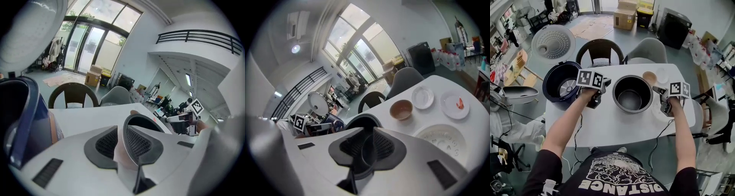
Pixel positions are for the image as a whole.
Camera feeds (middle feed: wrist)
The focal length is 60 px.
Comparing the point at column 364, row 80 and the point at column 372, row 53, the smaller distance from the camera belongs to the point at column 372, row 53.
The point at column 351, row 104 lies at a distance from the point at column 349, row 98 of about 1.53 m.
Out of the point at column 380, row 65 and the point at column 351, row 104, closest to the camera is the point at column 380, row 65.
